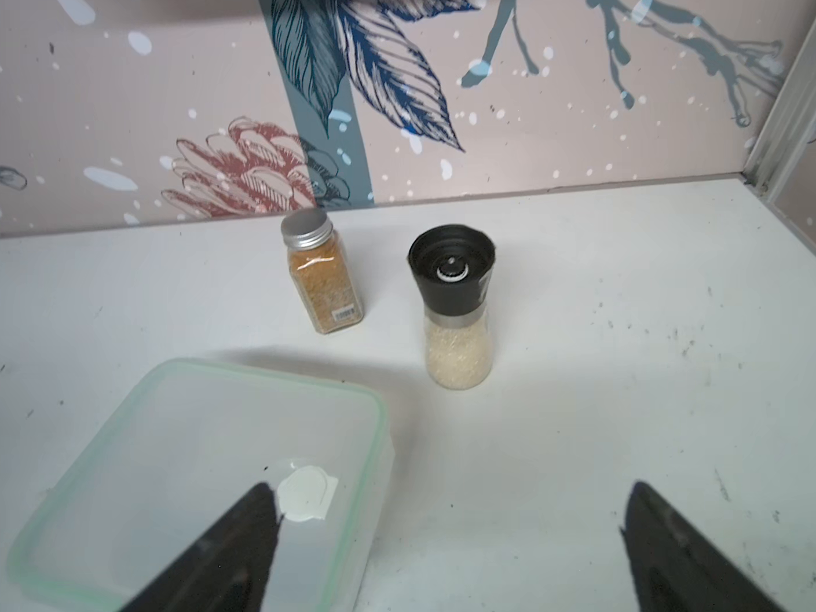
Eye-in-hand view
How far would the fingers have to move in a straight line to touch the spice jar @ column 316, row 252?
(1) 62.6 cm
(2) 29.9 cm
(2)

